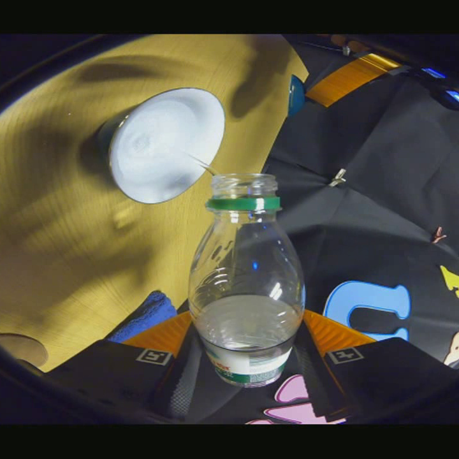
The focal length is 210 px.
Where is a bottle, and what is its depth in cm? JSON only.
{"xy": [247, 289], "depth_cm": 9.5}
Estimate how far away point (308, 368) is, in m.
0.088
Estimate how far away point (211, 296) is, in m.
0.098
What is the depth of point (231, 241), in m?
0.095
